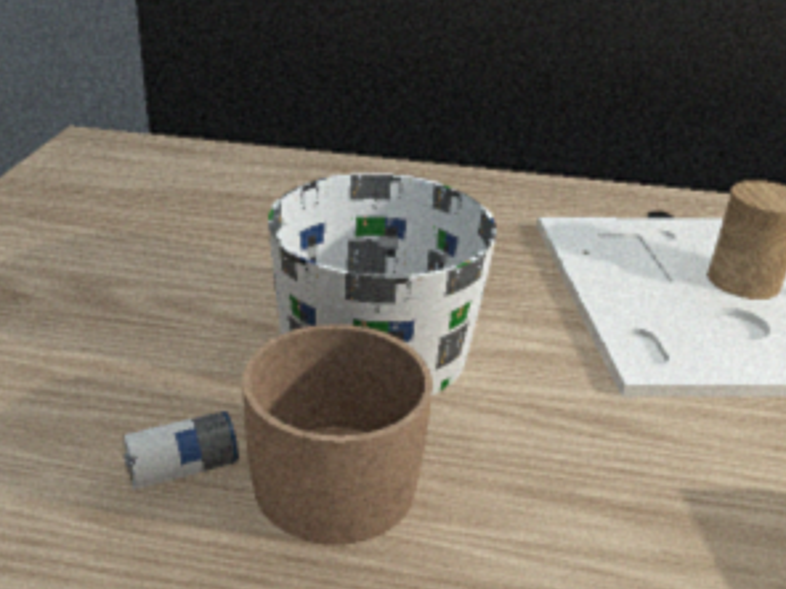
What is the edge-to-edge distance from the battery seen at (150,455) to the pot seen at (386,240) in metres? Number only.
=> 0.061
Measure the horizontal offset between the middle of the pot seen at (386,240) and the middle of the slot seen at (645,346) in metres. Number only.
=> 0.160
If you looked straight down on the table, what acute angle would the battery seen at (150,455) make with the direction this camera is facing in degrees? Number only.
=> 62
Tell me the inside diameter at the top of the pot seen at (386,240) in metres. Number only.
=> 0.120
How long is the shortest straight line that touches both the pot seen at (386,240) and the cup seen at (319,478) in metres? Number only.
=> 0.013
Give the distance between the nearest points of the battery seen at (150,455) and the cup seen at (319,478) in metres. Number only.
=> 0.006
